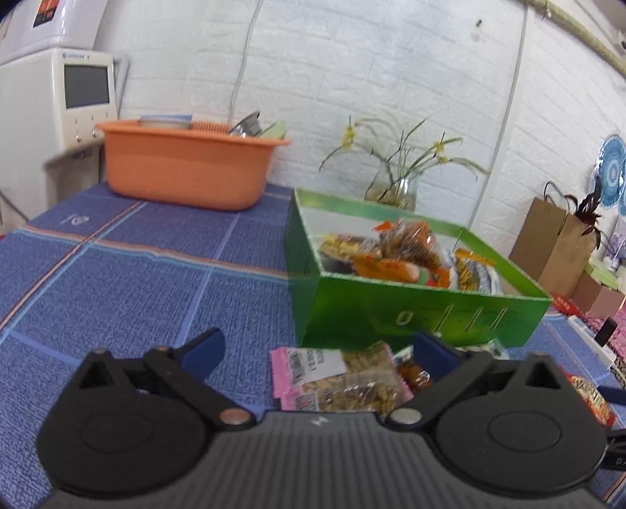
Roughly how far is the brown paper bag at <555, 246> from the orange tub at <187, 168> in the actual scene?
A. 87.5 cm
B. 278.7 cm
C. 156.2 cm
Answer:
A. 87.5 cm
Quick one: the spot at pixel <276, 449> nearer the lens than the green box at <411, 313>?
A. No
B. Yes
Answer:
B. Yes
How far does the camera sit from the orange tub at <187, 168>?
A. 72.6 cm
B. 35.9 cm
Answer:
B. 35.9 cm
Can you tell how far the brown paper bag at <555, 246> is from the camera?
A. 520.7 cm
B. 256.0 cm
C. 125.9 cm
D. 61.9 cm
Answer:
D. 61.9 cm
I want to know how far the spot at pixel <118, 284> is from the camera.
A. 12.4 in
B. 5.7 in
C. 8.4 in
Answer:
C. 8.4 in
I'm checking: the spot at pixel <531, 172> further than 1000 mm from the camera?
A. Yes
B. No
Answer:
B. No
